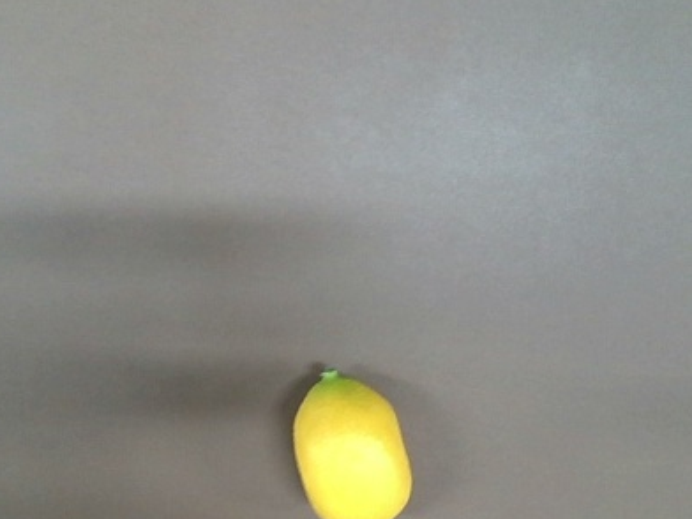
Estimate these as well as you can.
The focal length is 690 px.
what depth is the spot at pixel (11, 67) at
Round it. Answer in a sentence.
The range from the camera to the spot at pixel (11, 67) is 38 cm.

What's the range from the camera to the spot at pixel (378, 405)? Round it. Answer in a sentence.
The picture puts the spot at pixel (378, 405) at a depth of 36 cm.

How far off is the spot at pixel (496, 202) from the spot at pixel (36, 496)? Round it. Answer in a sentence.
The segment joining the spot at pixel (36, 496) and the spot at pixel (496, 202) has a length of 33 cm.

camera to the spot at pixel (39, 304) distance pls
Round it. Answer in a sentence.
Seen from the camera, the spot at pixel (39, 304) lies at a depth of 39 cm.

